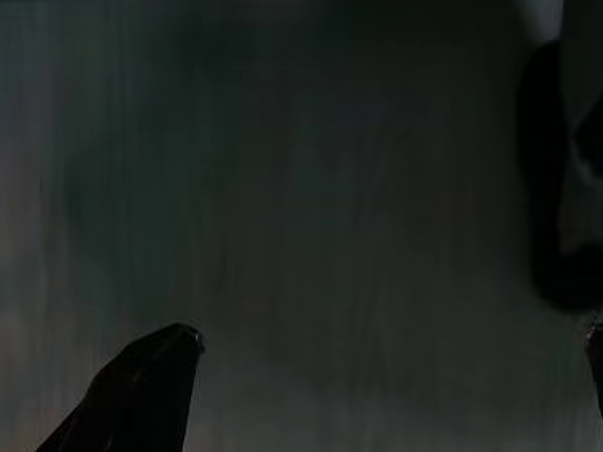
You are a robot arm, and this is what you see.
the floor at [342, 183] camera range - 483 millimeters.
farther object (the spot at pixel [525, 233] | the spot at pixel [177, 436]) - The spot at pixel [525, 233].
viewer distance to the spot at pixel [75, 123] - 515 millimeters.
the spot at pixel [336, 413] distance from viewpoint - 497 millimeters.
camera range to the spot at pixel [303, 123] - 486 millimeters.
the spot at pixel [525, 233] to the floor at [342, 183] straight line - 137 millimeters.
